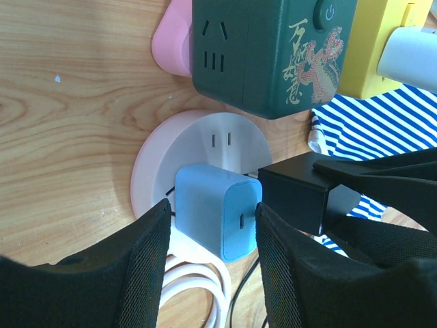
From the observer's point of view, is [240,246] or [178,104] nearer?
[240,246]

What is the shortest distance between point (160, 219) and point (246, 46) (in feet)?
0.260

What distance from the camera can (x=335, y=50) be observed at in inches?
5.45

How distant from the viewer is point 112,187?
0.175 meters

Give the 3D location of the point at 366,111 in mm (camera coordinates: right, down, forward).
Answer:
(161, -57, 323)

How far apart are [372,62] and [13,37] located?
0.183m

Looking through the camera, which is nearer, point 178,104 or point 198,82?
point 198,82

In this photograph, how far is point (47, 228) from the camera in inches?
6.15

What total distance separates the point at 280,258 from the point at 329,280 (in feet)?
0.121

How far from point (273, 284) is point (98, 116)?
126 millimetres

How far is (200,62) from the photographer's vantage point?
148 millimetres

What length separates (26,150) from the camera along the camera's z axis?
14.4 centimetres

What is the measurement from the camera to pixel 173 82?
0.189 metres

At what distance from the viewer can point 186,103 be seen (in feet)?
0.646

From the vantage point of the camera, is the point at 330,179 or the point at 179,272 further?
the point at 179,272

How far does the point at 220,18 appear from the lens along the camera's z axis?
12.9 cm

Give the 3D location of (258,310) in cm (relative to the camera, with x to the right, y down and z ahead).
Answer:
(4.0, 14.7, 29.3)
